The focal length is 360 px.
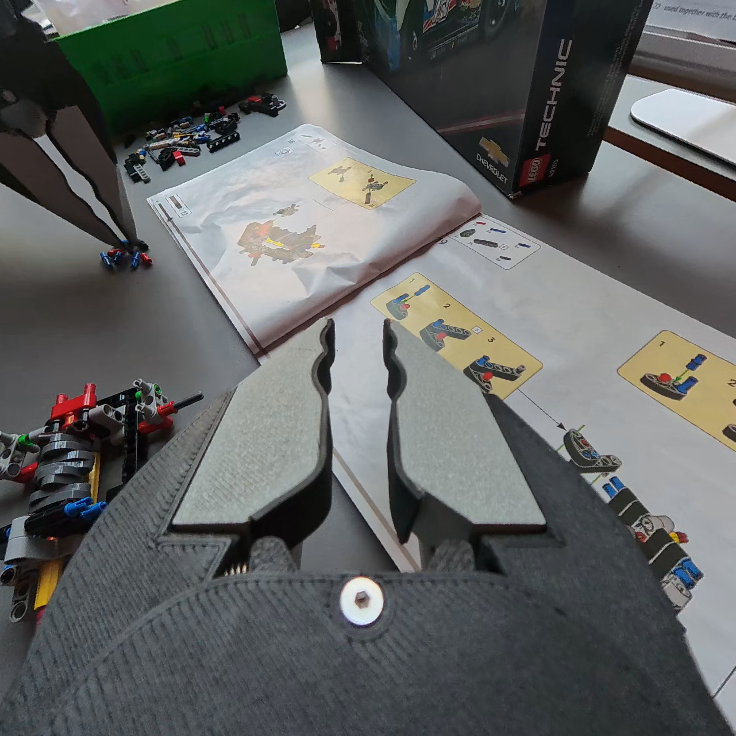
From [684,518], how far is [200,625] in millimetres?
174

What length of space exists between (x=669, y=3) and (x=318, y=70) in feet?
1.398

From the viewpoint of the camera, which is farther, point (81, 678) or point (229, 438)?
point (229, 438)

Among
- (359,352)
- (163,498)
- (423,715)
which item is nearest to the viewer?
(423,715)

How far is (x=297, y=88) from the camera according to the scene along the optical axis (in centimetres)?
46.3

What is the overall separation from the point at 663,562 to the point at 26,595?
0.255m

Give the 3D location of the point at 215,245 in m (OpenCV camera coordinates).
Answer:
(-0.122, -0.098, 0.278)

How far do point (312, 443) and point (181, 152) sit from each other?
0.465m

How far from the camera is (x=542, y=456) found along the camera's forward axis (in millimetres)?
78

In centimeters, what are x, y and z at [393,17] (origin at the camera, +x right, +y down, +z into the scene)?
(2.5, -35.6, 35.0)

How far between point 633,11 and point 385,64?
0.967 feet

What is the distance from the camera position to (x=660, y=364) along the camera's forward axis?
0.582 ft

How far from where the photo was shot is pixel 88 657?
0.048 metres

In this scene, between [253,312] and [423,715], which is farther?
[253,312]

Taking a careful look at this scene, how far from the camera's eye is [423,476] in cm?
7.3

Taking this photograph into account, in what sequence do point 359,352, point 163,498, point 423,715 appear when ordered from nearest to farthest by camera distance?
1. point 423,715
2. point 163,498
3. point 359,352

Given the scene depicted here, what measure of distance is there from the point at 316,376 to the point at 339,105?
444 millimetres

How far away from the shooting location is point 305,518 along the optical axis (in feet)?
0.236

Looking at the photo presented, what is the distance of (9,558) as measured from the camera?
0.136m

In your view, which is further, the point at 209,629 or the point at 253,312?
the point at 253,312

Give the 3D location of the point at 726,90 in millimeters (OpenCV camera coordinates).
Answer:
(200, -156, 199)

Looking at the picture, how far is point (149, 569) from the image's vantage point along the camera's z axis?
0.057 meters

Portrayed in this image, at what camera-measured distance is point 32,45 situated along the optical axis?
0.209 meters
